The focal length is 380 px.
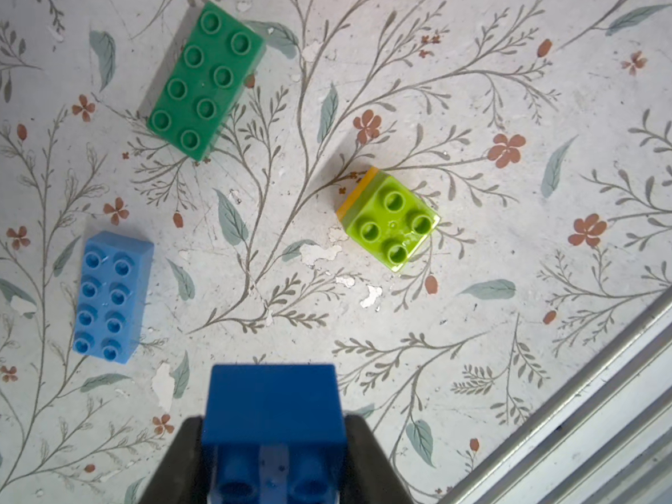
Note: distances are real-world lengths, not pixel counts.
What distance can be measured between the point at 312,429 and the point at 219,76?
0.15 metres

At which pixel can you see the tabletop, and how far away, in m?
[533, 296], 0.232 m

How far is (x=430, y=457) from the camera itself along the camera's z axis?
0.26 metres

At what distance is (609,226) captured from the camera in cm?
22.4

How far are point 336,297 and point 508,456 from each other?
145mm

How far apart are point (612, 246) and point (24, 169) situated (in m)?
0.32

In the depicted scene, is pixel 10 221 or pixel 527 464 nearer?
pixel 10 221

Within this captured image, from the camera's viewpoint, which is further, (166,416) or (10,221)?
(166,416)

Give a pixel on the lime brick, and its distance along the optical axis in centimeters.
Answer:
(391, 226), 18.3 centimeters

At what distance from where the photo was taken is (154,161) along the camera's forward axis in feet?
0.64

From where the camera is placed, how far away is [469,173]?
0.21 m

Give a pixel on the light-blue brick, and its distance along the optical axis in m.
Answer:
(113, 296), 0.196 m

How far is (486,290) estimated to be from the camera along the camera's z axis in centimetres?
22.9

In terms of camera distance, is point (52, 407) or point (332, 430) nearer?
point (332, 430)

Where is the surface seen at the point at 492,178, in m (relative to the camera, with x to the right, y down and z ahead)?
(0.079, -0.037, 0.211)

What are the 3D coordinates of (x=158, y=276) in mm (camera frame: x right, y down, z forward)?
(-105, 13, 214)

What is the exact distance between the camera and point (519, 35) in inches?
7.58

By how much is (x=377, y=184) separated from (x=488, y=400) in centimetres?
14.9

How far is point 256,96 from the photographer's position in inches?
7.47

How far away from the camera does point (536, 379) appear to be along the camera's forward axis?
248 millimetres

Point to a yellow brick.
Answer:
(355,192)

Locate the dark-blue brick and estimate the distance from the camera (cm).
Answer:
(271, 402), 8.5 cm
